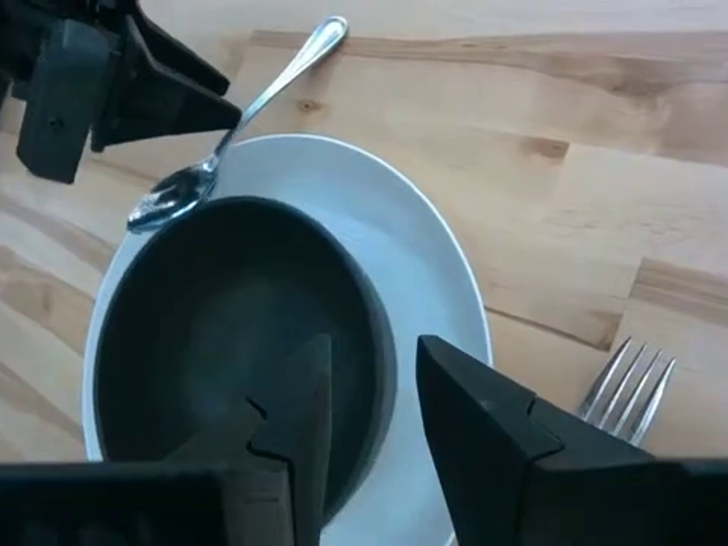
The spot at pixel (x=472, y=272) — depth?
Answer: 0.245 m
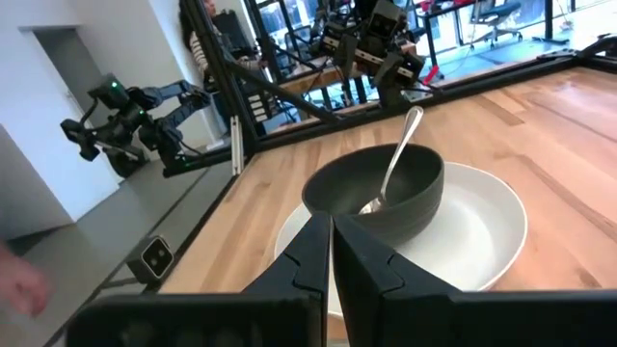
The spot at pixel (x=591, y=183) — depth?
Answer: 0.327 m
